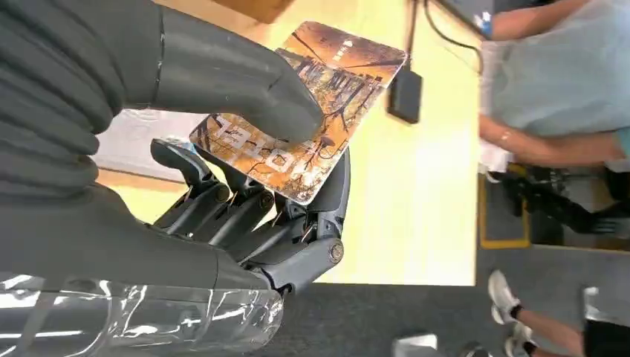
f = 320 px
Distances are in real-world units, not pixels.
The spot at (488, 162) and the spot at (547, 155) are 14cm apart.
The spot at (537, 158) and the spot at (498, 317) are 143cm apart.
The camera is separated from the spot at (547, 155) by 82cm.
In camera coordinates, the spot at (504, 152) has a depth of 89cm.
In this image, the depth of the spot at (537, 158) is roughly 83cm.
